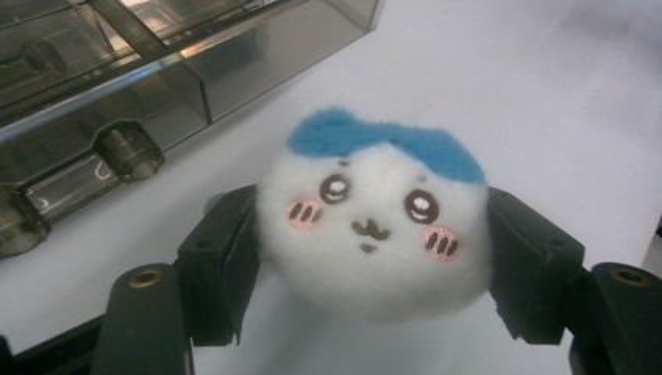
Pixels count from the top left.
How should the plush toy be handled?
Grip it gently from the sides so that its soft body isn't squashed.

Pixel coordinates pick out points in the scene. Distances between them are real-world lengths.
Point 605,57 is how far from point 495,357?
264 mm

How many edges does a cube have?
12 edges

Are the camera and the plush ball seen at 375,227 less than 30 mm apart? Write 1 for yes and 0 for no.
0

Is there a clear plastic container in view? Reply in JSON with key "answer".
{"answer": "yes"}

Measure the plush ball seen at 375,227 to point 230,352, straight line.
95 mm

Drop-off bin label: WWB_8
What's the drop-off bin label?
WWB_8

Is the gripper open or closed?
The gripper is partly open, with its jaws on either side of a plush toy.

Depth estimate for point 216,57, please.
81 mm

